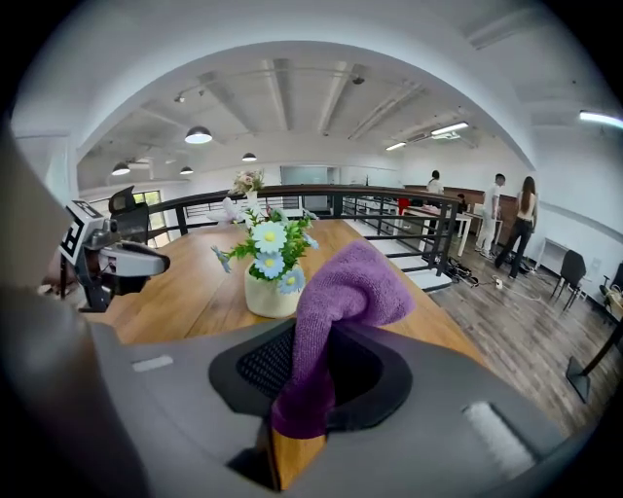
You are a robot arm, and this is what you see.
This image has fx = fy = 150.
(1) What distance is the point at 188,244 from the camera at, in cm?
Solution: The camera is 56.8 centimetres from the point at 188,244.
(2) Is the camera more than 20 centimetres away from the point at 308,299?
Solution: no
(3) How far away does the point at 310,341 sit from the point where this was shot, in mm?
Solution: The camera is 83 millimetres from the point at 310,341.
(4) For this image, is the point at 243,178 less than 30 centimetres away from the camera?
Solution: no
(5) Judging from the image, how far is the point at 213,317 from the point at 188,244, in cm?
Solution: Looks like 55.2 centimetres.
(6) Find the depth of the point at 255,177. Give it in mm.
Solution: I'd estimate 633 millimetres.
